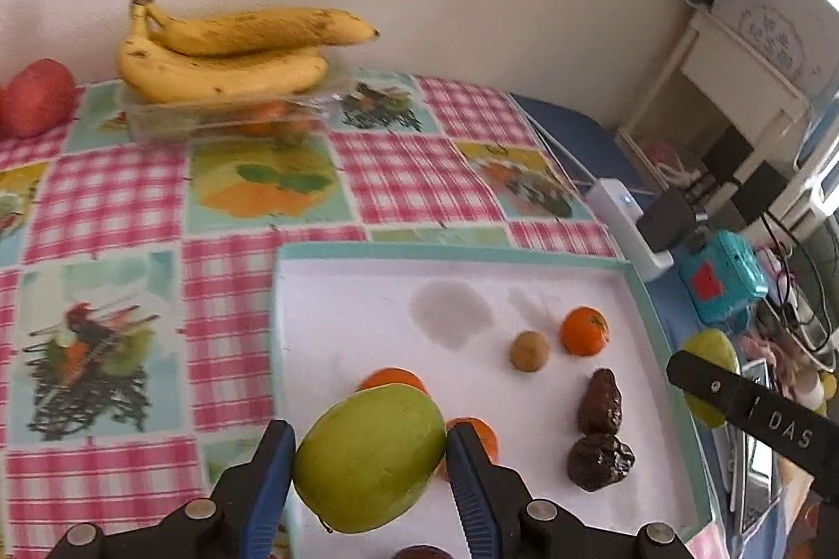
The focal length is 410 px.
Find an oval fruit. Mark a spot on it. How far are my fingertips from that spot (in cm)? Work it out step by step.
Where the fingertips would meet: pixel (364, 429), depth: about 13.1 cm
Oval fruit: pixel (367, 459), depth: about 10.5 cm
Forward = object depth - fingertip depth = 10.5 - 13.1 = -2.6 cm
Right of the fingertips: about 0.1 cm
Down from the fingertips: about 0.2 cm
Straight-line distance = sqrt(forward^2 + right^2 + down^2) = sqrt((-2.6)^2 + 0.1^2 + 0.2^2) = 2.6 cm
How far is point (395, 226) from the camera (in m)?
0.289
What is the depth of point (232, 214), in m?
0.263
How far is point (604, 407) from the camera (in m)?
0.225
